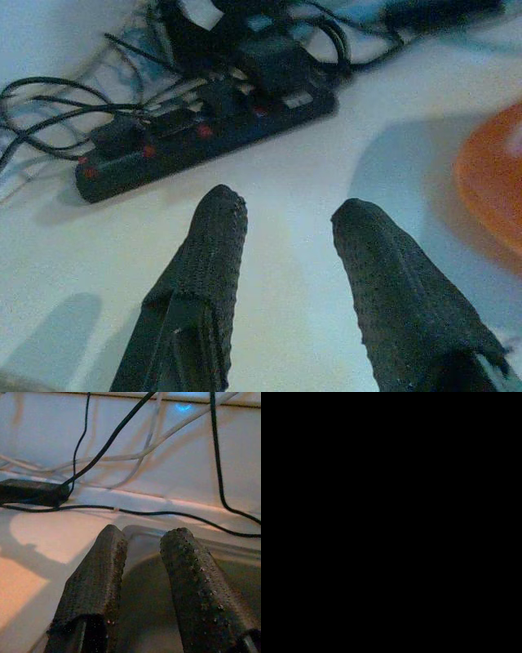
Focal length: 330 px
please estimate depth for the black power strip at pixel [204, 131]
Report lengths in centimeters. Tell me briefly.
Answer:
Somewhere near 29.2cm.
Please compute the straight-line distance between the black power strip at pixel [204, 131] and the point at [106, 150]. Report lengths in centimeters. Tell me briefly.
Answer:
It's about 9.0cm.
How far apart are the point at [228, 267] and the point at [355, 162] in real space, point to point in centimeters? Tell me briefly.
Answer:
Somewhere around 19.6cm.
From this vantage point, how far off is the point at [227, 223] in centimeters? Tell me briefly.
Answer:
Roughly 8.2cm.
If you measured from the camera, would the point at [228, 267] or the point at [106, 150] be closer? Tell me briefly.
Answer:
The point at [228, 267], I think.
